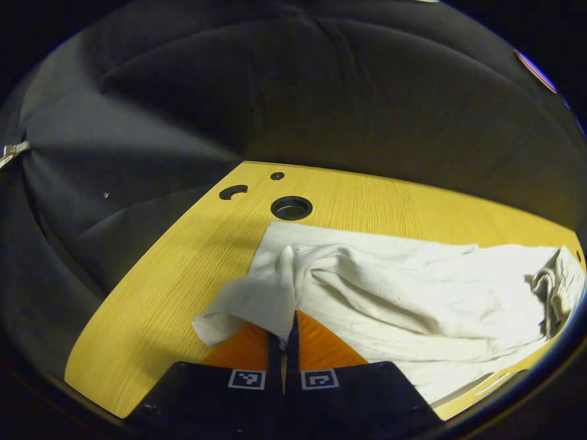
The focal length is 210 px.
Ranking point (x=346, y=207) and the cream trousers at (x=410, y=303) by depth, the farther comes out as point (x=346, y=207).
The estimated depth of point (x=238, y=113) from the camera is 26.2 cm.
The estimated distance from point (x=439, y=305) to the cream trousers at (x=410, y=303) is 3.2 cm.
